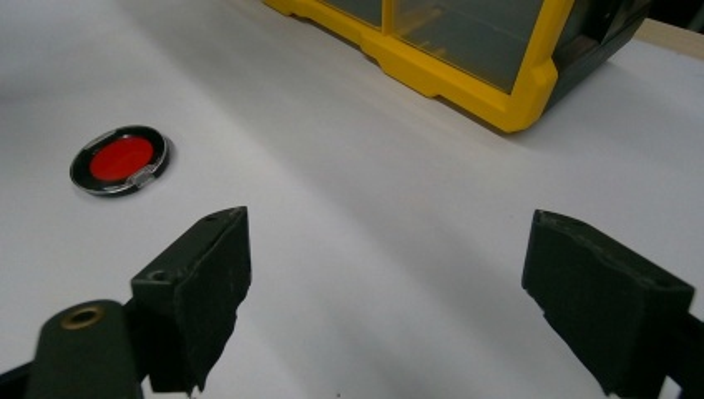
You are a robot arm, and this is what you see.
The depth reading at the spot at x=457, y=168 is 232 mm.
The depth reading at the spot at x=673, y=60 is 293 mm.
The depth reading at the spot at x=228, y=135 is 266 mm.
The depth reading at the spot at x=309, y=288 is 190 mm.
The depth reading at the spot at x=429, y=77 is 264 mm.
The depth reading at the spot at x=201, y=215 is 223 mm.
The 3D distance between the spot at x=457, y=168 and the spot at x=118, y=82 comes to 300 mm.
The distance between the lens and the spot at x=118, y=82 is 318 mm.
